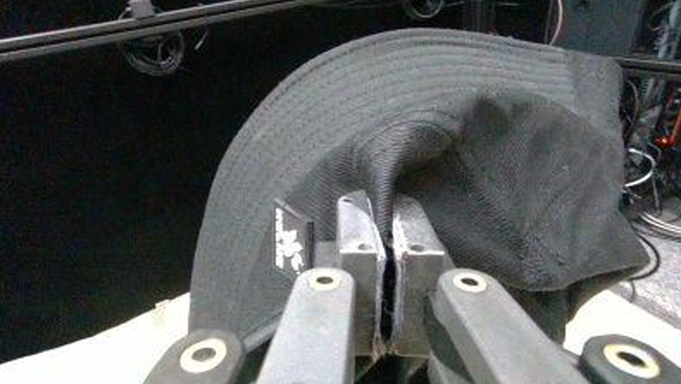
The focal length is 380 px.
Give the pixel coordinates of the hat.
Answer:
(454, 148)

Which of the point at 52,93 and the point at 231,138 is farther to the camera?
the point at 231,138

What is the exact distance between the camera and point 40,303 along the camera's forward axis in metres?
1.033

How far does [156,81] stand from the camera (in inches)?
37.31

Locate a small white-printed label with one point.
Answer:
[290,238]

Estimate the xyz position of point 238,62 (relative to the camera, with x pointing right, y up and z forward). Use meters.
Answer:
(-0.280, 0.356, 1.027)

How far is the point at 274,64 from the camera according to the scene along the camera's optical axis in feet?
3.551

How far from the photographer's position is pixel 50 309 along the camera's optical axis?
1.053m

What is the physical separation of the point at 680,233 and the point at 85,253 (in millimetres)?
2063

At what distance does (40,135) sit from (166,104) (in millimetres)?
292

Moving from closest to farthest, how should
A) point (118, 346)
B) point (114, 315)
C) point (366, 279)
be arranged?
point (366, 279), point (118, 346), point (114, 315)

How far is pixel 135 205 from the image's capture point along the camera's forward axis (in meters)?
1.052

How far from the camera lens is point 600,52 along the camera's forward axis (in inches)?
44.29

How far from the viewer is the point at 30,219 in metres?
0.939

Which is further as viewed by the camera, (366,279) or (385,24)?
(385,24)

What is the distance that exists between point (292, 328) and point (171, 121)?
107.1cm

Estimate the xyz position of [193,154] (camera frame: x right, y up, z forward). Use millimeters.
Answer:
(-423, 110, 1074)

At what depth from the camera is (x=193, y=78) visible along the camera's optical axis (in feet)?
3.240

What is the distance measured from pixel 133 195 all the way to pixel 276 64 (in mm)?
550
